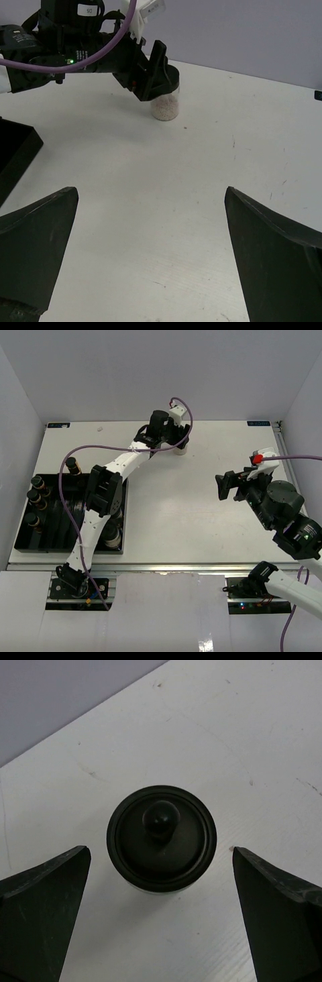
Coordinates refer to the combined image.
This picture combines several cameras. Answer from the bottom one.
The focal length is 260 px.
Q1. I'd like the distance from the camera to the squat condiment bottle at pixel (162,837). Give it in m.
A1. I'd estimate 0.123m.

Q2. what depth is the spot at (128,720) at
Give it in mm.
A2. I'd estimate 295mm.

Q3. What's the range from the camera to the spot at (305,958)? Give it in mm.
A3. The spot at (305,958) sits about 69mm away.

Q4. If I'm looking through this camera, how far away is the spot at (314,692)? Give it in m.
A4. Approximately 0.303m.

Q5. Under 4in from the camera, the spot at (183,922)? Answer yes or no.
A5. no

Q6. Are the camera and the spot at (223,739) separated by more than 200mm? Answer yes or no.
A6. yes

